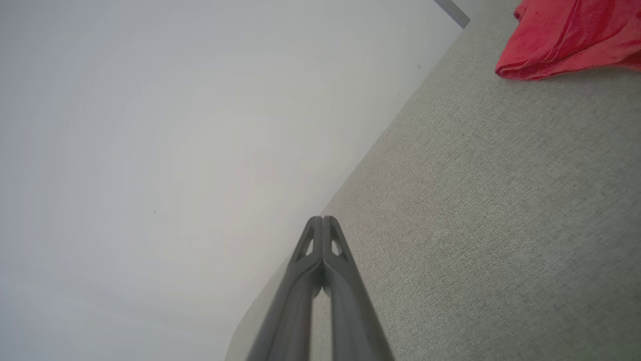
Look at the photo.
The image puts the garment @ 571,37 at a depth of 15 cm.
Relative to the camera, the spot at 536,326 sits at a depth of 13 cm.
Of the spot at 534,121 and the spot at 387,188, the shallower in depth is the spot at 534,121.
